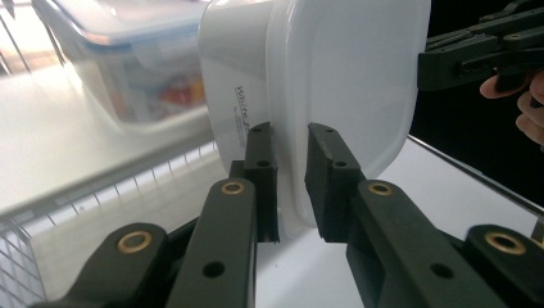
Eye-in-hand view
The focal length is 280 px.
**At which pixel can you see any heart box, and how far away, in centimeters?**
heart box not found

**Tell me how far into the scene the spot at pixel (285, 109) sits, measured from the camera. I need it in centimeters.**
10.8 centimeters

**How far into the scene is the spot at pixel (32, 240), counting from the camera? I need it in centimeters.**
31.9 centimeters

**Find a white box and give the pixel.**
(334, 84)

